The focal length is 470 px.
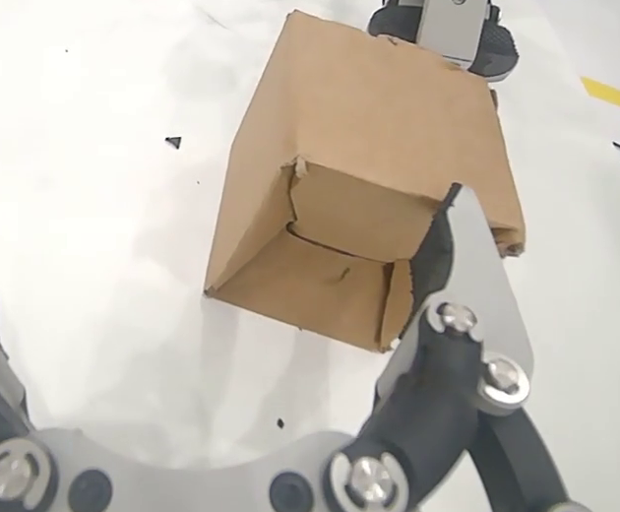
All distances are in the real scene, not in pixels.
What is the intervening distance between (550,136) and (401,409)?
33.1cm

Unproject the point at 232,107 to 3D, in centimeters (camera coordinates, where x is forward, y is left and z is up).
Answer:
(23.8, 3.8, 7.6)

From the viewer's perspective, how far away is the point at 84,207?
17.5 cm

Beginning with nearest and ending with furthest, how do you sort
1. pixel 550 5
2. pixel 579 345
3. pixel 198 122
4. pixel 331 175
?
1. pixel 331 175
2. pixel 198 122
3. pixel 579 345
4. pixel 550 5

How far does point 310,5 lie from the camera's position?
31.6cm

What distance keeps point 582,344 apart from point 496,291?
0.614 ft

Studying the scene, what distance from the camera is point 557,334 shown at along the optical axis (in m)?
0.26

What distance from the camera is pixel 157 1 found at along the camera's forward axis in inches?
10.04

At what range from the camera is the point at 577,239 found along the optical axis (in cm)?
30.6

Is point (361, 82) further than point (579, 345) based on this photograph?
No

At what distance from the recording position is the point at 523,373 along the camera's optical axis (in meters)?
0.09

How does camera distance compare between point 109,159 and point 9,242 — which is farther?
point 109,159

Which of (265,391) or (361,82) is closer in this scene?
(361,82)

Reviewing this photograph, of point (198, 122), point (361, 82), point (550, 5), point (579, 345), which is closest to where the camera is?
point (361, 82)

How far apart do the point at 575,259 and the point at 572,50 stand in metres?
1.91

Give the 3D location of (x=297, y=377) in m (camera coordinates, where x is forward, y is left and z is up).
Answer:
(0.184, 0.005, -0.043)

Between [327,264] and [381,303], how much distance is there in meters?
0.03

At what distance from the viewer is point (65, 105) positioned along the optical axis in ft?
0.63

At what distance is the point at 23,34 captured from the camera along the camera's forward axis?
202 mm

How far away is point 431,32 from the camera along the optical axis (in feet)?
0.59

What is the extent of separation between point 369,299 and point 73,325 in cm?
10.5

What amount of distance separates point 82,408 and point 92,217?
70 mm

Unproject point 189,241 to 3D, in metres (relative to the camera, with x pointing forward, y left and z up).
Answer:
(0.190, 0.048, 0.005)
